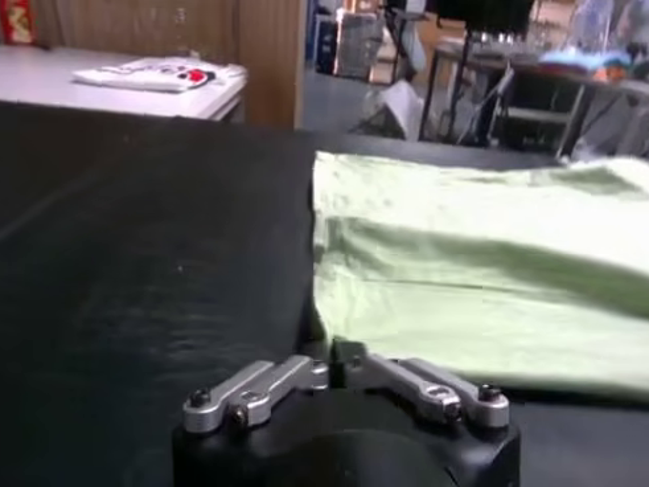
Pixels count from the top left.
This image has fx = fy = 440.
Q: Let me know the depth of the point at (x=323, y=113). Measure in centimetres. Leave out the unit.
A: 415
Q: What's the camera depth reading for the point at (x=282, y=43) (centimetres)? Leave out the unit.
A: 100
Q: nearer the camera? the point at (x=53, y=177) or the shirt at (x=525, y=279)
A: shirt at (x=525, y=279)
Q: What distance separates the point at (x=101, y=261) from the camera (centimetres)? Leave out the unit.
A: 28
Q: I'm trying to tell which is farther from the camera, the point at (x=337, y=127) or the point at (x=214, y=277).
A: point at (x=337, y=127)
